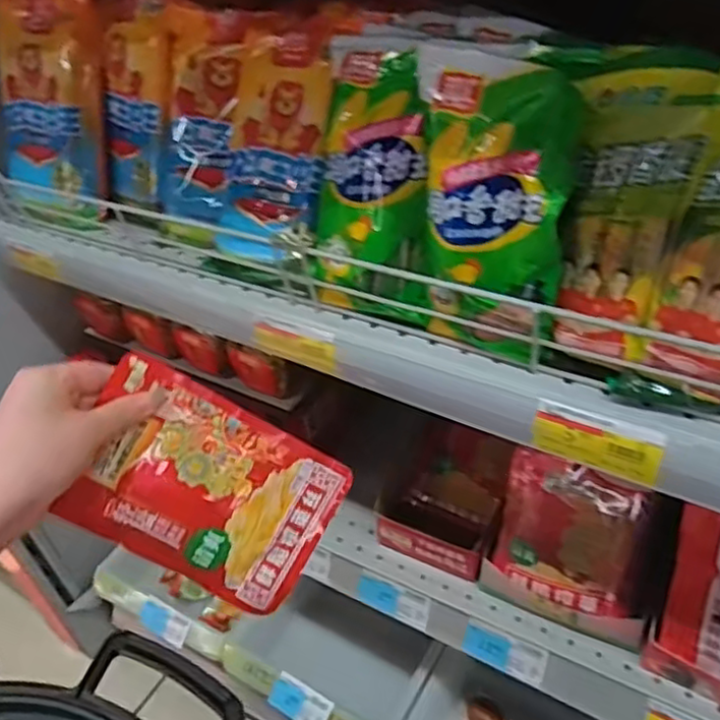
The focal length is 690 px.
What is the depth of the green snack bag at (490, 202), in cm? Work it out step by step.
Endpoints: (496, 54), (496, 355)
Real size ≈ 19.0 cm
Apparent size = 355 - 54 = 301 px
Depth = focal length * real size / apparent size = 690 * 19.0 / 301 = 43.6 cm
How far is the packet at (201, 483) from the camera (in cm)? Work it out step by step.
Endpoints: (97, 399), (333, 517)
Real size ≈ 16.4 cm
Apparent size = sqrt((333 - 97)^2 + (517 - 399)^2) = 264 px
Depth = focal length * real size / apparent size = 690 * 16.4 / 264 = 42.9 cm
